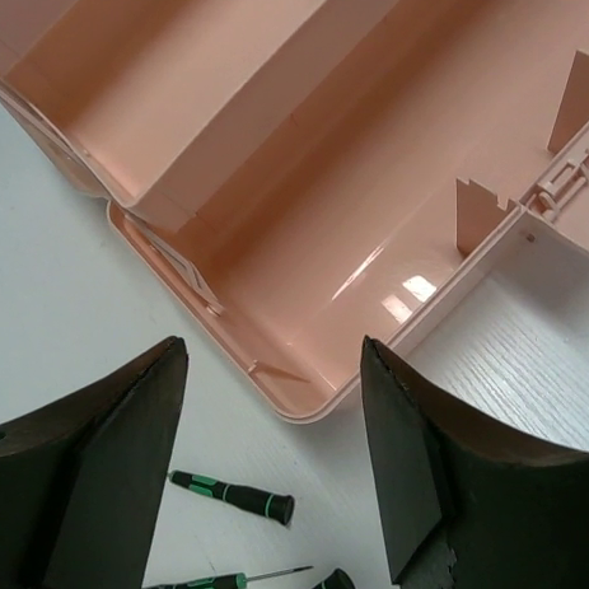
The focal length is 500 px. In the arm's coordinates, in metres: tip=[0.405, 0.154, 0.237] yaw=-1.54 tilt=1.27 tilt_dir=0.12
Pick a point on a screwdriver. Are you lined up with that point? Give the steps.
Screwdriver: pixel (263, 503)
Going straight down, the gripper lands at: (346, 405)
Error right in the picture ≈ -0.078 m
Error up in the picture ≈ -0.049 m
Picture right, in the arm's axes = (cos(yaw), sin(yaw)) = (cos(-1.54), sin(-1.54)) = (0.031, -1.000)
Picture up, in the arm's axes = (-sin(yaw), cos(yaw)) = (1.000, 0.031)
Move = error right × picture right + error up × picture up = -0.078 × (0.031, -1.000) + (-0.049) × (1.000, 0.031) = (-0.051, 0.076) m
Target = tip + move = (0.405, 0.154) + (-0.051, 0.076) = (0.354, 0.230) m
Length of the move = √((-0.051)² + 0.076²) = 0.092 m
Lined up (within 0.02 m)? 0.092 ≥ 0.02, so no
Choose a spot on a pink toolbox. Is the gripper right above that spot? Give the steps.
Pink toolbox: pixel (321, 155)
Going straight down, the gripper lands at: (346, 405)
Error right in the picture ≈ -0.034 m
Error up in the picture ≈ 0.227 m
Picture right, in the arm's axes = (cos(yaw), sin(yaw)) = (cos(-1.54), sin(-1.54)) = (0.031, -1.000)
Picture up, in the arm's axes = (-sin(yaw), cos(yaw)) = (1.000, 0.031)
Move = error right × picture right + error up × picture up = -0.034 × (0.031, -1.000) + 0.227 × (1.000, 0.031) = (0.226, 0.041) m
Target = tip + move = (0.405, 0.154) + (0.226, 0.041) = (0.631, 0.195) m
Length of the move = √(0.226² + 0.041²) = 0.230 m
Lined up (within 0.02 m)? 0.230 ≥ 0.02, so no
